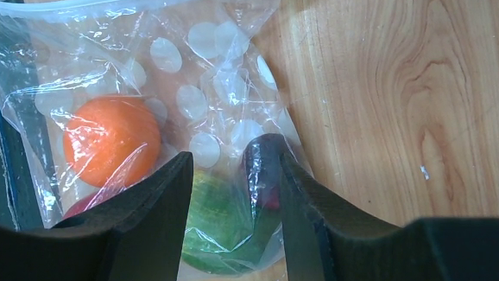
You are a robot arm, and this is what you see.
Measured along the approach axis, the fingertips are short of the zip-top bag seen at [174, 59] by 6 in.
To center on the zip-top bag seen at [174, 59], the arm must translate left.
